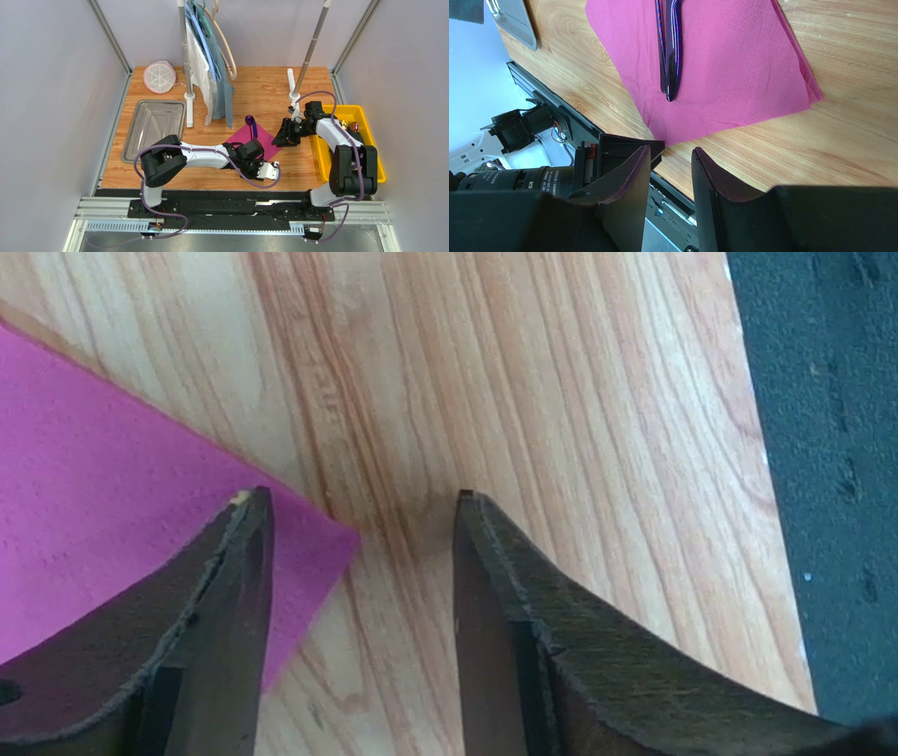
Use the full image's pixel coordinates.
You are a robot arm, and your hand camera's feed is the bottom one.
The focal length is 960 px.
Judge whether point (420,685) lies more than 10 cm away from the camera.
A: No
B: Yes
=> B
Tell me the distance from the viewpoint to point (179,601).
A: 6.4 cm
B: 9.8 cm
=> B
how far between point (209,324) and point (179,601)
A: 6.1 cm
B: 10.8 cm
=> A
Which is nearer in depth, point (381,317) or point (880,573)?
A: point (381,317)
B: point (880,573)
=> A
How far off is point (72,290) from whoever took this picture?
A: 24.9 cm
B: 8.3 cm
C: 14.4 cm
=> C
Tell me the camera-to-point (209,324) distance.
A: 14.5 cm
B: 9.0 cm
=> A
